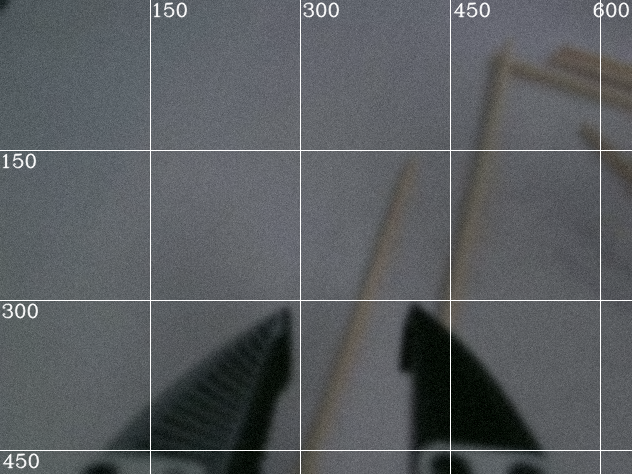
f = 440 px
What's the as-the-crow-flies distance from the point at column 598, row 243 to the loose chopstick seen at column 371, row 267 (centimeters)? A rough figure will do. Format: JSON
{"result_cm": 9}

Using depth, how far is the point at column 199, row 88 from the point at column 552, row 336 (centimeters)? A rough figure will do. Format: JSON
{"result_cm": 26}

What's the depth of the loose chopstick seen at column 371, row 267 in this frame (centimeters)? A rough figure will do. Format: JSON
{"result_cm": 21}

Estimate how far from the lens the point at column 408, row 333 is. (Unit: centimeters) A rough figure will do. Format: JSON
{"result_cm": 12}

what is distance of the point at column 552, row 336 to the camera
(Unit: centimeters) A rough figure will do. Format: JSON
{"result_cm": 17}

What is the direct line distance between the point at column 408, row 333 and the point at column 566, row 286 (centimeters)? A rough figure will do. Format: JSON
{"result_cm": 10}

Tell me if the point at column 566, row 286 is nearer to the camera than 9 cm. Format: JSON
{"result": false}

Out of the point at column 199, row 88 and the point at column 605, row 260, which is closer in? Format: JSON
{"result": "point at column 605, row 260"}

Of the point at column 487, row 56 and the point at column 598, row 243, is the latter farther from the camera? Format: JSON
{"result": false}

